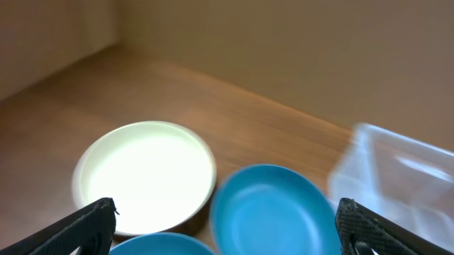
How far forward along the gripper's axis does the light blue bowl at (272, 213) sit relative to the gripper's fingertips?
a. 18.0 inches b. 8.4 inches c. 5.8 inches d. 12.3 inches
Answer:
b
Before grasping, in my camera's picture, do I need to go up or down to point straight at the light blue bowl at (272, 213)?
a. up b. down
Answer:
b
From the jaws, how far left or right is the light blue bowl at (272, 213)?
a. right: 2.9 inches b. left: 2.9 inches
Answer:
a
